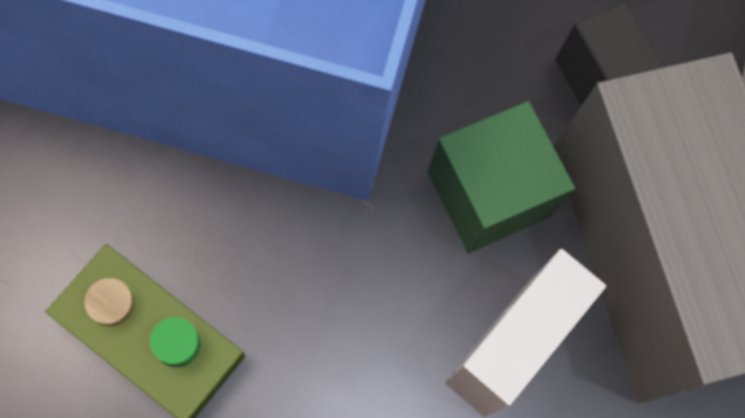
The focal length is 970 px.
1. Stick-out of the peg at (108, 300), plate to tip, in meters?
0.008
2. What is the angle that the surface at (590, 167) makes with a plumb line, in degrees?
0
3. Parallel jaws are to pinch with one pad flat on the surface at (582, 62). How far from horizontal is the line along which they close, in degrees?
0
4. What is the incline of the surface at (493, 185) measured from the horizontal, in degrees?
0
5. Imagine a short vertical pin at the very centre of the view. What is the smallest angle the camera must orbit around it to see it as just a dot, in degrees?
17
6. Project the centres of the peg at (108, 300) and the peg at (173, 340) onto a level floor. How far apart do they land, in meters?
0.035
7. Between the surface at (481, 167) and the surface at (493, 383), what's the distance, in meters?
0.096
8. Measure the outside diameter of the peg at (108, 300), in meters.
0.020
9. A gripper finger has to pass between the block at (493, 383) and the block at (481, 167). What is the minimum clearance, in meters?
0.023
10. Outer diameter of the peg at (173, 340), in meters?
0.020
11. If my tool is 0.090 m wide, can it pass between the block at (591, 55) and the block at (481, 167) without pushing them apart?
No
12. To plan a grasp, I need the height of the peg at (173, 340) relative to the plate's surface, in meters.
0.013
